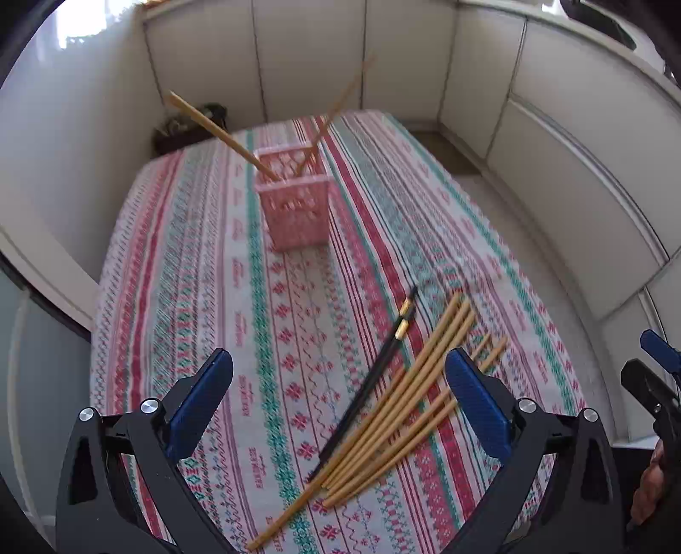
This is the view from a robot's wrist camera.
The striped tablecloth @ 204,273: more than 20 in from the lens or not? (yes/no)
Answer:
No.
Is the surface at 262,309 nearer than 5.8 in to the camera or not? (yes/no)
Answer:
No.
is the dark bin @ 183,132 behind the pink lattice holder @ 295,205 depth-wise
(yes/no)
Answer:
Yes.
